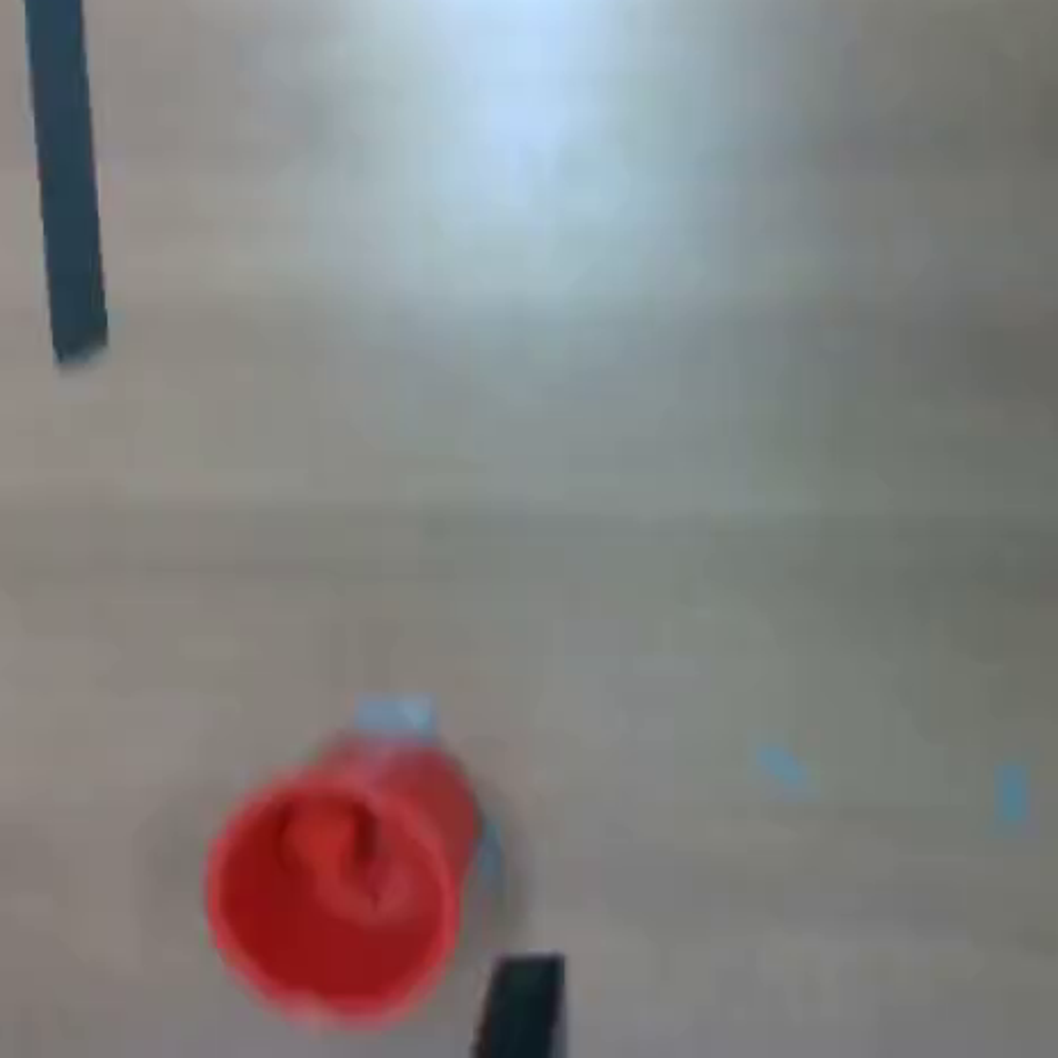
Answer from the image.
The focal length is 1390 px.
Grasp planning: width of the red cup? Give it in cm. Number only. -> 9.3
